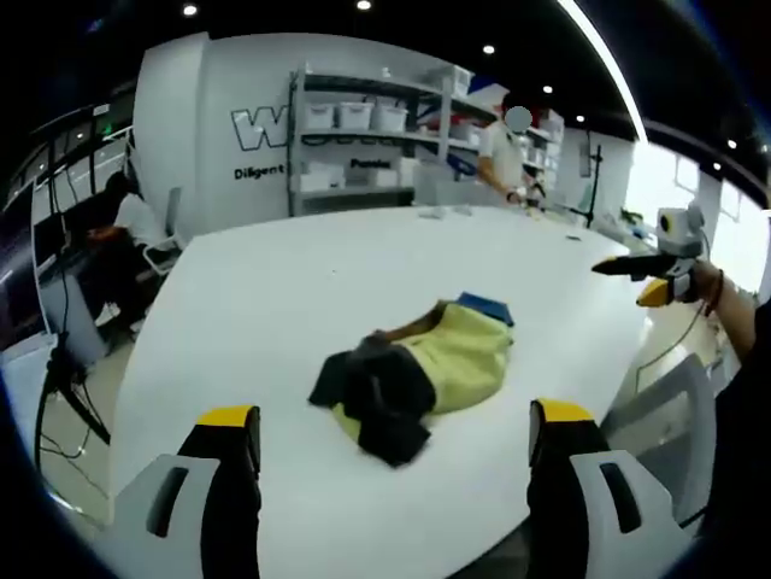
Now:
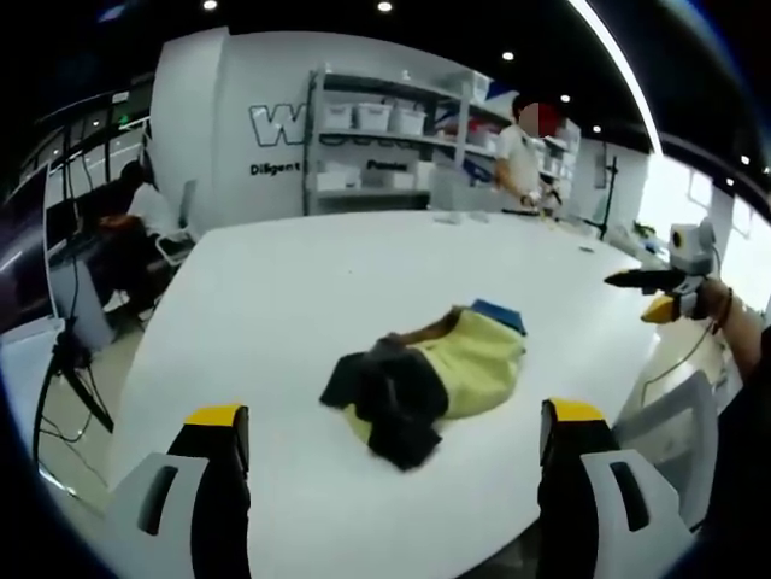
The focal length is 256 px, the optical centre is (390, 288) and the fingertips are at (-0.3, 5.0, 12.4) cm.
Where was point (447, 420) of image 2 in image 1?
[435, 415]
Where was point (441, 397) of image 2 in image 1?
[428, 392]
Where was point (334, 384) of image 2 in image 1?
[321, 383]
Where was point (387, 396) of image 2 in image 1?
[372, 394]
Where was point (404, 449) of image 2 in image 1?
[394, 446]
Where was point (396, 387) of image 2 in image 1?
[380, 385]
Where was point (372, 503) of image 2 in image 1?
[365, 502]
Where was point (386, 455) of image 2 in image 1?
[376, 453]
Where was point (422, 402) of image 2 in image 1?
[408, 398]
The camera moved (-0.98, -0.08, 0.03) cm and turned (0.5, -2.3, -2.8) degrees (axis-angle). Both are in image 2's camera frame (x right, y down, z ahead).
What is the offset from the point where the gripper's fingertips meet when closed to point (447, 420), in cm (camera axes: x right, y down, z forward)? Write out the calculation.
In image 1: (435, 415)
Lens distortion: too large to triangulate
Depth ≈ 27.5 cm
Right of the camera ≈ 6.9 cm
Down from the camera ≈ 15.8 cm
From the fingertips = (right, down, depth) − fingertips = (6.9, 15.8, 27.5) − (-0.3, 5.0, 12.4) = (7.2, 10.8, 15.1) cm
Would the fingertips close on that exact spot? no
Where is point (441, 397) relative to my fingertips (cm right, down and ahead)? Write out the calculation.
In image 1: (428, 392)
Lens distortion: small
Corrected for the turn = (428, 392) rotated by (-0.5, 2.3, 2.8) degrees = (433, 397)
Disparity in x = 433 − 441 = -8 px, too small to triangulate
Depth ≈ 25.4 cm
Right of the camera ≈ 5.5 cm
Down from the camera ≈ 11.6 cm
From the fingertips = (right, down, depth) − fingertips = (5.5, 11.6, 25.4) − (-0.3, 5.0, 12.4) = (5.8, 6.6, 13.0) cm
Would the fingertips close on that exact spot? no
